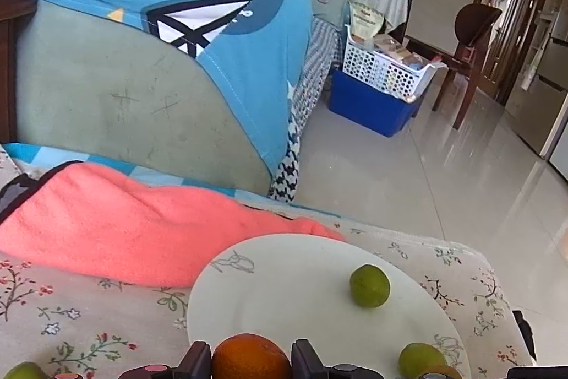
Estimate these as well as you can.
If the small orange near x=252, y=376 were perfectly sharp in this shot, would any blur on the green fruit near x=371, y=287 come from it being in front of the focus or behind the focus?
A) behind the focus
B) in front of the focus
A
Cutting away the image from the top down, is the small orange near x=252, y=376 gone before the green fruit near x=371, y=287?
A) yes
B) no
B
An arrow in the image starts at the small orange near x=252, y=376 and ends at the green fruit near x=371, y=287. Ignoring vertical movement, which way does it point, left or right?
A) right
B) left
A
If the image is turned a quarter turn clockwise, does the green fruit near x=371, y=287 end up higher or lower than the small orange near x=252, y=376?
A) higher
B) lower
B
Reading the photo row by row from the top, which of the green fruit near x=371, y=287 or the small orange near x=252, y=376 would you reach first?
A) the small orange
B) the green fruit
B
